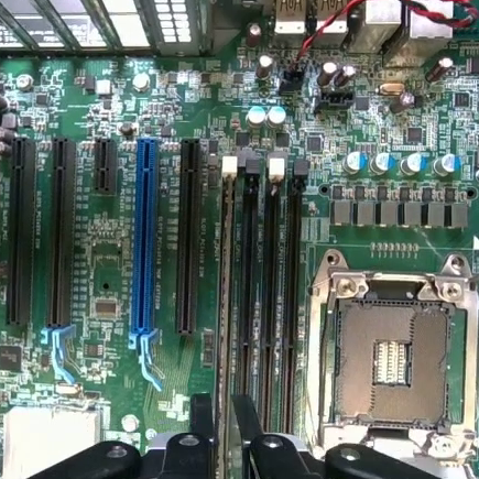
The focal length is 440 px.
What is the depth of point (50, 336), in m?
0.200
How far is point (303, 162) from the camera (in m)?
0.187
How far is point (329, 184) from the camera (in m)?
0.204
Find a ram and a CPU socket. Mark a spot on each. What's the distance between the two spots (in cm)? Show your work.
Ram: at (226, 294), depth ≈ 20.4 cm
CPU socket: at (387, 356), depth ≈ 20.1 cm
Difference across the image ≈ 8.0 cm
Depth difference = 20.4 − 20.1 = 0.3 cm
Distance = √(difference across the image² + depth difference²) = √(8.0² + 0.3²) = 8.0 cm
